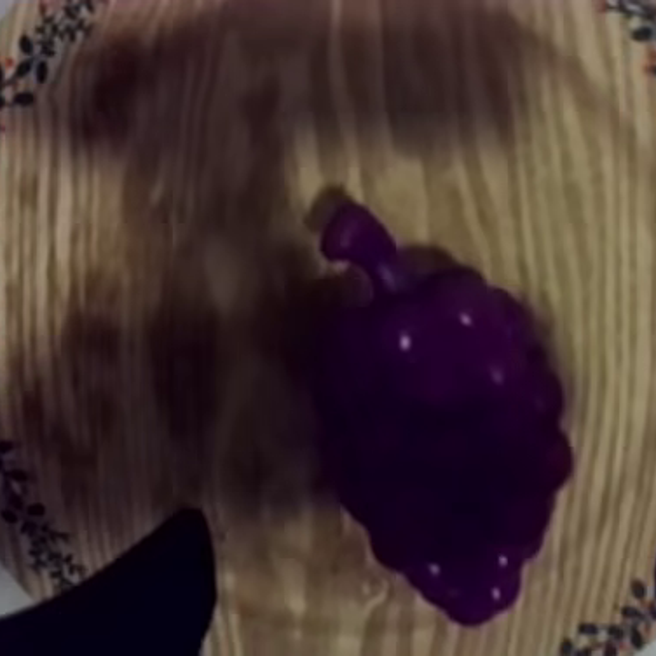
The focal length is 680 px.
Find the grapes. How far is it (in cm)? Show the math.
Position in the image: (440, 426)
Edges: (321, 423), (562, 399)
Span in the image = sqrt((562 - 321)^2 + (423 - 399)^2) = 242 px
Real span: about 7.3 cm
Distance = focal length * real span / span in the image = 680 * 7.3 / 242 = 20.5 cm
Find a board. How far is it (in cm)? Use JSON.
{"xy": [152, 264], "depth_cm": 21.4}
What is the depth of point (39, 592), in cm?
23.0
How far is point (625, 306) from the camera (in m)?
0.226
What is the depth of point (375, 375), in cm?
19.1
